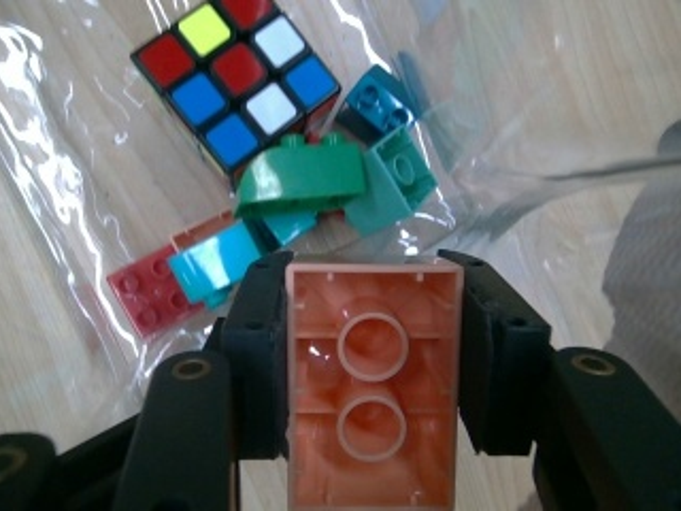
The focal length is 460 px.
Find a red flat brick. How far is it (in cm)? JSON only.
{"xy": [145, 288], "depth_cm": 20.2}
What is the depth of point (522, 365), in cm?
7.3
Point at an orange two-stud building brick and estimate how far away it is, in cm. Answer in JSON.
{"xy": [371, 384], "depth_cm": 8.6}
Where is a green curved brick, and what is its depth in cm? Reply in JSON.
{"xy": [303, 175], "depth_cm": 16.9}
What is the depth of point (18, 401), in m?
0.21
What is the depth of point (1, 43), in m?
0.21
